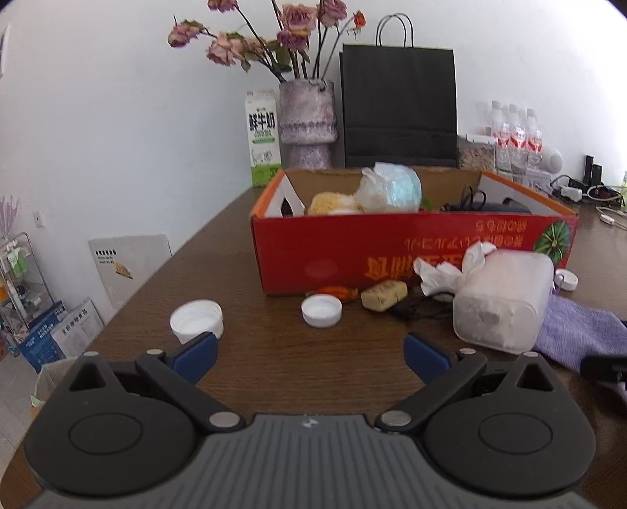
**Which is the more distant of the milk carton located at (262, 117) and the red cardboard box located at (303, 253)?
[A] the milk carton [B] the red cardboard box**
A

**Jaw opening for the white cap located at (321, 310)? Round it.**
3 cm

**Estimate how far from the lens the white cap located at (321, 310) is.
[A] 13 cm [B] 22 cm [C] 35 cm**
B

